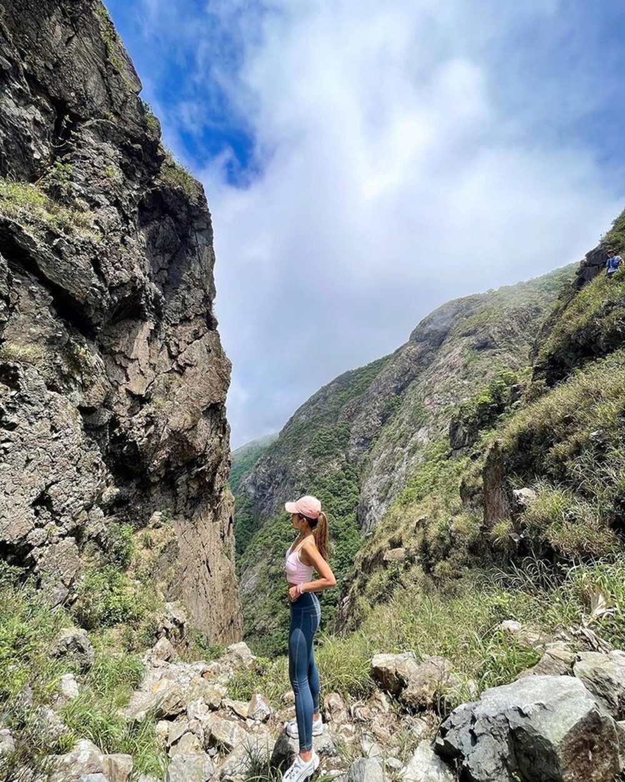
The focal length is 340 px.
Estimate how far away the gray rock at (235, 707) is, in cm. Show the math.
Opposite edges: (222, 702), (249, 708)
Actual size ≈ 33.7 cm
Apparent size = √((249 − 222)² + (708 − 702)²) = 28 px
Distance from the camera = focal length × actual size ÷ apparent size = 340 × 33.7 ÷ 28 = 409.2 cm
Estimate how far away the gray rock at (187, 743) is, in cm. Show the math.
Opposite edges: (168, 752), (202, 747)
Actual size ≈ 34.1 cm
Apparent size = √((202 − 168)² + (752 − 747)²) = 34 px
Distance from the camera = focal length × actual size ÷ apparent size = 340 × 34.1 ÷ 34 = 341.0 cm
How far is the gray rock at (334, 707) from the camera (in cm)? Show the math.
Opposite edges: (335, 692), (335, 724)
Actual size ≈ 33.9 cm
Apparent size = 724 − 692 = 32 px
Distance from the camera = focal length × actual size ÷ apparent size = 340 × 33.9 ÷ 32 = 360.2 cm
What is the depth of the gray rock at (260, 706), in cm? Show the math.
Opposite edges: (258, 693), (258, 721)
Actual size ≈ 33.2 cm
Apparent size = 721 − 693 = 28 px
Distance from the camera = focal length × actual size ÷ apparent size = 340 × 33.2 ÷ 28 = 403.1 cm
